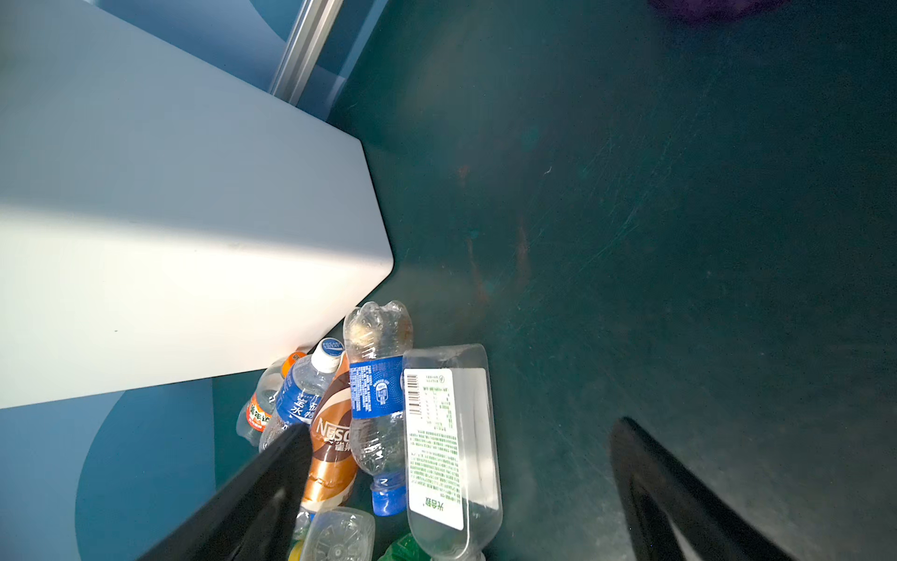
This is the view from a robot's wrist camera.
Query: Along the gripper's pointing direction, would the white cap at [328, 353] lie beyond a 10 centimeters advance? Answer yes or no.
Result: yes
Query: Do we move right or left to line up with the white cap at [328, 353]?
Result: left
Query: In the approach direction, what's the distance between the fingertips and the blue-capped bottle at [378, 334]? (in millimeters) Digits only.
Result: 154
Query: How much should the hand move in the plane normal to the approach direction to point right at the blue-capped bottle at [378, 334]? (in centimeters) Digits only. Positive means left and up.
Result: [+5.9, -8.6]
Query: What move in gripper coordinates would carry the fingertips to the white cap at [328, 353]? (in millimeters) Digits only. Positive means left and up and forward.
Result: [+128, -148, +201]
